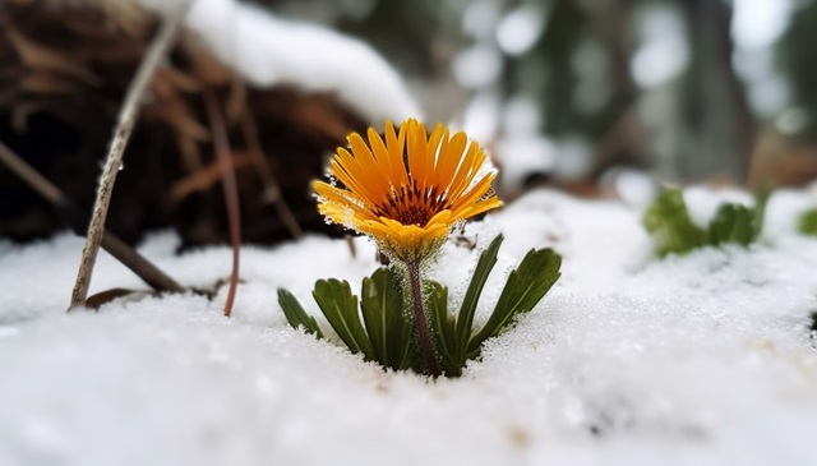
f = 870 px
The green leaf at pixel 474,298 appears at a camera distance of 192 millimetres.
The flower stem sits 183 millimetres from the camera.
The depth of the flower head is 188 millimetres.
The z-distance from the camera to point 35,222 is 286 millimetres.
